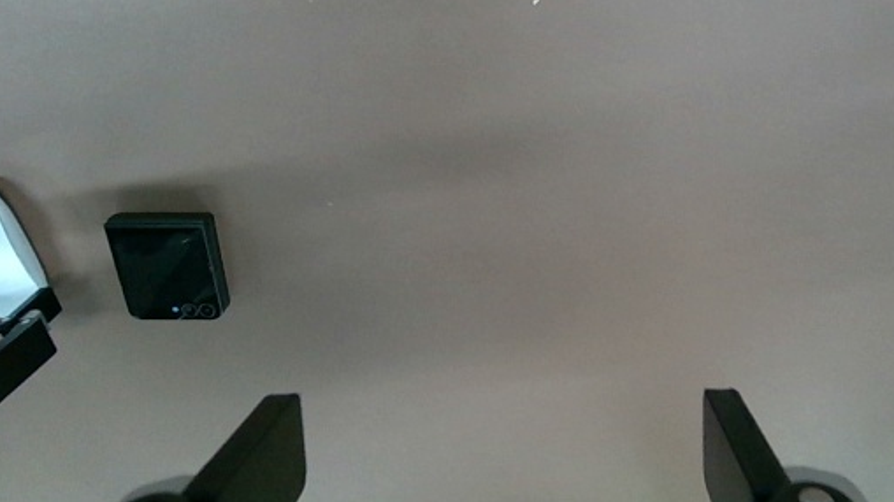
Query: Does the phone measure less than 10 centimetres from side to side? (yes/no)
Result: Yes.
